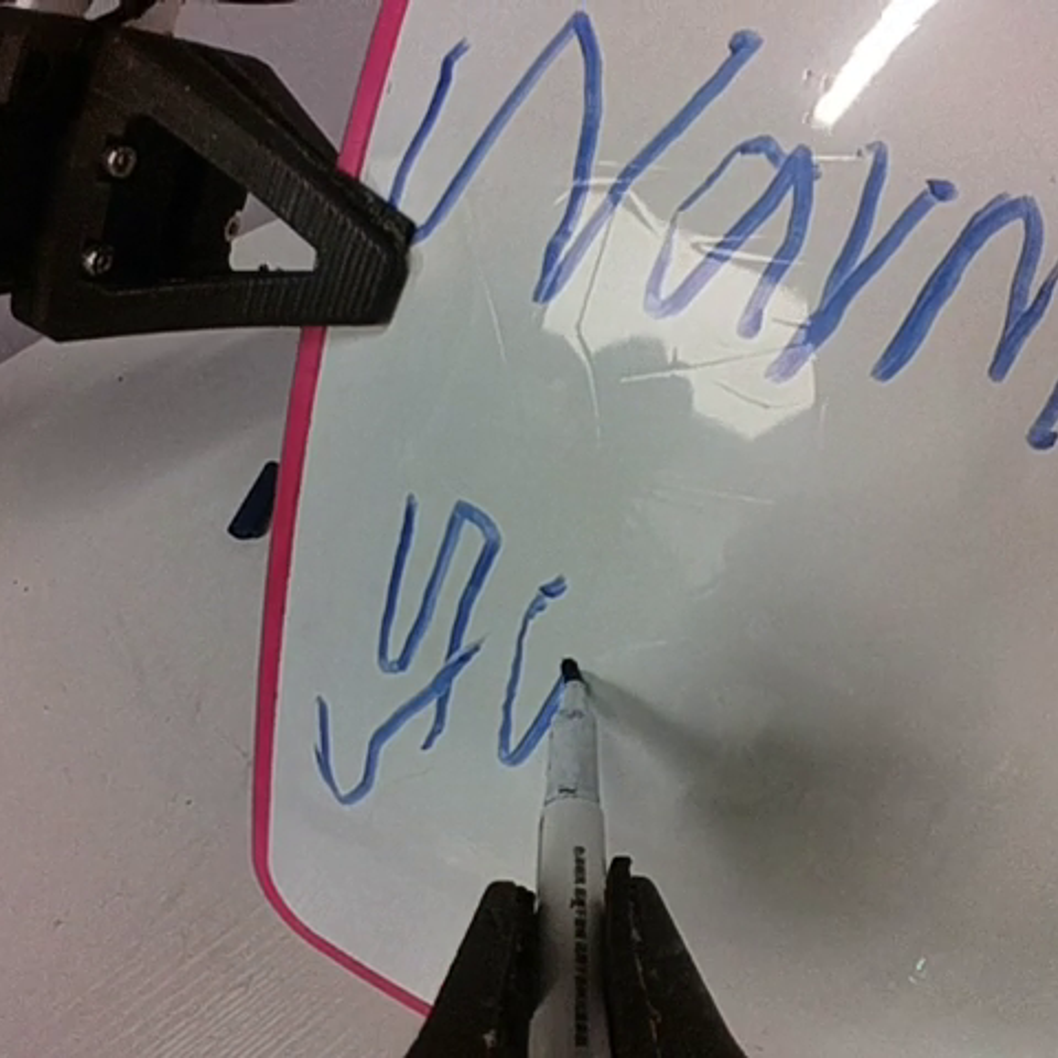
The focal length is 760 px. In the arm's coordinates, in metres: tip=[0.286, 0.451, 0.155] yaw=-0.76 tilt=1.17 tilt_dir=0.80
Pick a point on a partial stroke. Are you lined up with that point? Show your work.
Partial stroke: at (448, 671)
Spot straight below the gripper: (581, 910)
Offset right in the picture ≈ -0.025 m
Offset up in the picture ≈ 0.056 m
Picture right, in the arm's axes = (cos(yaw), sin(yaw)) = (cos(-0.76), sin(-0.76)) = (0.725, -0.689)
Picture up, in the arm's axes = (-sin(yaw), cos(yaw)) = (0.689, 0.725)
Move = offset right * picture right + offset up * picture up = -0.025 * (0.725, -0.689) + 0.056 * (0.689, 0.725) = (0.020, 0.058) m
Goal = tip + move = (0.286, 0.451) + (0.020, 0.058) = (0.306, 0.509) m
Length of the move = sqrt(0.020^2 + 0.058^2) = 0.061 m
Lined up (within 0.02 m)? 0.061 >= 0.02, so no
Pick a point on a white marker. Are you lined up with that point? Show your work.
White marker: at (571, 796)
Spot straight below the gripper: (581, 910)
Offset right in the picture ≈ -0.001 m
Offset up in the picture ≈ 0.018 m
Picture right, in the arm's axes = (cos(yaw), sin(yaw)) = (cos(-0.76), sin(-0.76)) = (0.725, -0.689)
Picture up, in the arm's axes = (-sin(yaw), cos(yaw)) = (0.689, 0.725)
Move = offset right * picture right + offset up * picture up = -0.001 * (0.725, -0.689) + 0.018 * (0.689, 0.725) = (0.012, 0.014) m
Goal = tip + move = (0.286, 0.451) + (0.012, 0.014) = (0.298, 0.465) m
Length of the move = sqrt(0.012^2 + 0.014^2) = 0.018 m
Lined up (within 0.02 m)? 0.018 < 0.02, so yes
